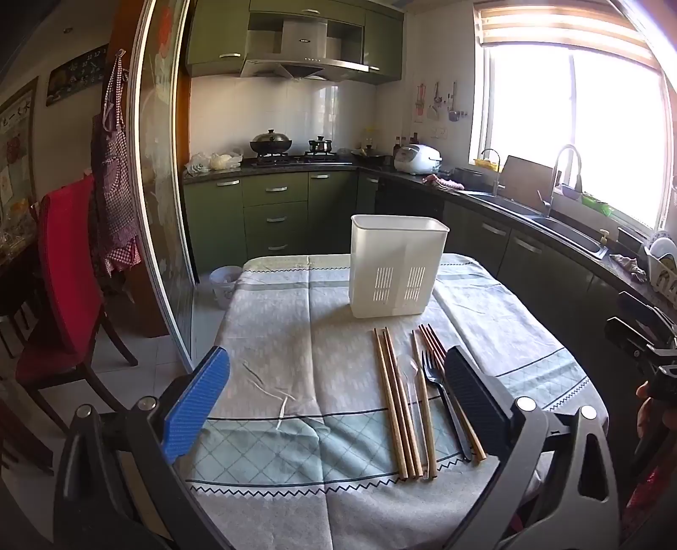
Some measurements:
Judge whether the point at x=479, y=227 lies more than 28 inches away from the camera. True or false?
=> True
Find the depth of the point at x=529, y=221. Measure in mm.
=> ~817 millimeters
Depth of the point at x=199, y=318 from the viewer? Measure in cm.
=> ~143.7 centimeters
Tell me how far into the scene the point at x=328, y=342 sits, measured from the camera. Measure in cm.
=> ~37.5 centimeters
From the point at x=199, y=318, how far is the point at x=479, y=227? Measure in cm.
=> ~160.7 centimeters
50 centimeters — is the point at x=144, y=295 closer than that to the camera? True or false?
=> False
